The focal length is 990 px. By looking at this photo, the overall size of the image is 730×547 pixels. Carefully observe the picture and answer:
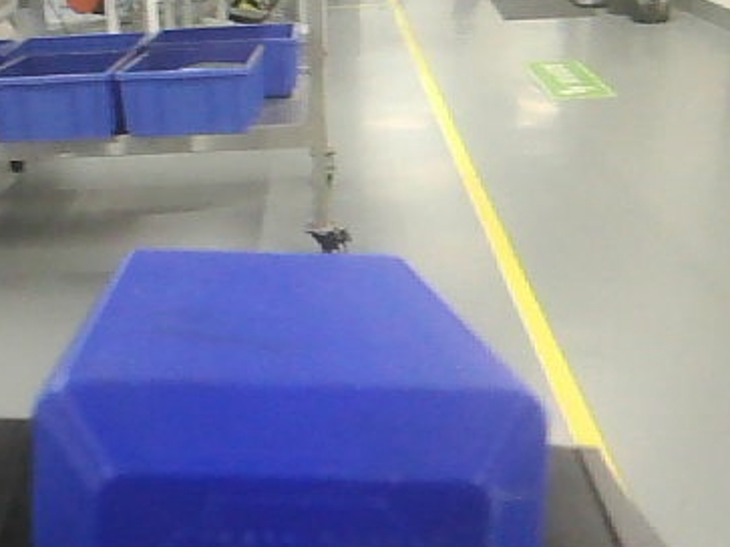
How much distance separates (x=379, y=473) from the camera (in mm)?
76

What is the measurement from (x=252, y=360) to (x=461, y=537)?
0.023m

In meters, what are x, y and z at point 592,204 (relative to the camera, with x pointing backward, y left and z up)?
(-3.016, -0.661, 0.203)

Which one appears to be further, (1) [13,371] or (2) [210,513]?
(1) [13,371]

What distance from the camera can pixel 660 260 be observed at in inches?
104.33

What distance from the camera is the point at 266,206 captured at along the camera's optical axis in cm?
309.7

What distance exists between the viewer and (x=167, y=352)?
0.283ft

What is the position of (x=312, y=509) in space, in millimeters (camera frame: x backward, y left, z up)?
(-75, 4, -18)

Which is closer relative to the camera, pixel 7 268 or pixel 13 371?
pixel 13 371

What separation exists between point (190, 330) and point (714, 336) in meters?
2.319

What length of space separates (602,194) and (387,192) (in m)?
0.641

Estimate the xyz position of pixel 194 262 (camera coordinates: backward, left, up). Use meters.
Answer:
(-0.130, 0.023, 0.001)

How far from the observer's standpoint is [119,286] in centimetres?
10.4

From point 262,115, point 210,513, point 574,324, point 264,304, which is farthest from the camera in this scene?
point 262,115

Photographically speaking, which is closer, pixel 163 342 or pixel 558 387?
pixel 163 342

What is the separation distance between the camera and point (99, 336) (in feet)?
0.293

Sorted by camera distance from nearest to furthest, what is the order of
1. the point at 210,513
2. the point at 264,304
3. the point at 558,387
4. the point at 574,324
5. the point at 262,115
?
the point at 210,513 → the point at 264,304 → the point at 558,387 → the point at 574,324 → the point at 262,115

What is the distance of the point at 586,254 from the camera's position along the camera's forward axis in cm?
269.1

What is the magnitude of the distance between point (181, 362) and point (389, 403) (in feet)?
0.060

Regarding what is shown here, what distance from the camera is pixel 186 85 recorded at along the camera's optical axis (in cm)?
244.8

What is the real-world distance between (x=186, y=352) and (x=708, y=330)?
2.351 meters

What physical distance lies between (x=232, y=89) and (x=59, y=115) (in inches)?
17.86

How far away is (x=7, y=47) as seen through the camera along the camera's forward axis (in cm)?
287.8
